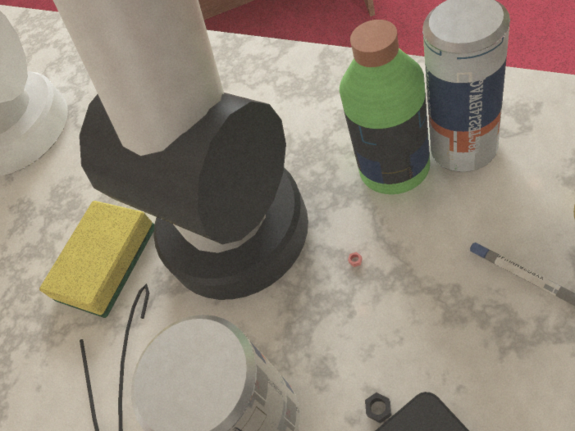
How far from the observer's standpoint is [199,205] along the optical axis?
1.091ft

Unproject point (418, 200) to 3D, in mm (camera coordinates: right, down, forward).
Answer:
(106, -12, 452)

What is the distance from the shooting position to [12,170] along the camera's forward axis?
0.590 meters

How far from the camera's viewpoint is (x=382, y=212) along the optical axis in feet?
1.490

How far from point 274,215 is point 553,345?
8.49 inches

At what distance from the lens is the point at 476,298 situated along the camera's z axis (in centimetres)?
39.7

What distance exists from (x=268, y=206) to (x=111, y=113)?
129 mm

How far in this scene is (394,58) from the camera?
369 mm

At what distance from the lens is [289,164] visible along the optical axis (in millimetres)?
506

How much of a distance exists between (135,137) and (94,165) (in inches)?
2.19

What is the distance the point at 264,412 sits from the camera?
31.2cm

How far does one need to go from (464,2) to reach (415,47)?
1.120 metres

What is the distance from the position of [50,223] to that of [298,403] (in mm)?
315

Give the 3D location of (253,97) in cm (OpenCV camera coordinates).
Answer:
(-3.5, -12.0, 56.5)

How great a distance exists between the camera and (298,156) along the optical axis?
509 millimetres

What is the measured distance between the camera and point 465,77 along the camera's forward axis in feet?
1.197

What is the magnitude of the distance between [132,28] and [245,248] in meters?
0.194

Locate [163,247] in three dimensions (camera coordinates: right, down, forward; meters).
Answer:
(-0.100, 0.026, 0.448)
